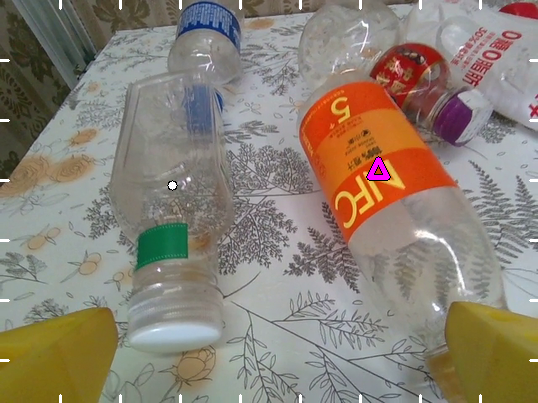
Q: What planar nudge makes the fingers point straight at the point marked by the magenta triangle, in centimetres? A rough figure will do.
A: Shift it 5 centimeters to the right and 2 centimeters up.
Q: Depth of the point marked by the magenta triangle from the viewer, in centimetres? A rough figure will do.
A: It's roughly 15 centimeters from the lens.
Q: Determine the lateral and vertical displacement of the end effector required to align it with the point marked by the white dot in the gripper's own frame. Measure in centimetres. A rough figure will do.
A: The offset is 5 centimeters to the left and 1 centimeter up.
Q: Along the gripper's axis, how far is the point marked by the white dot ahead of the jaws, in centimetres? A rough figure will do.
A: Roughly 8 centimeters.
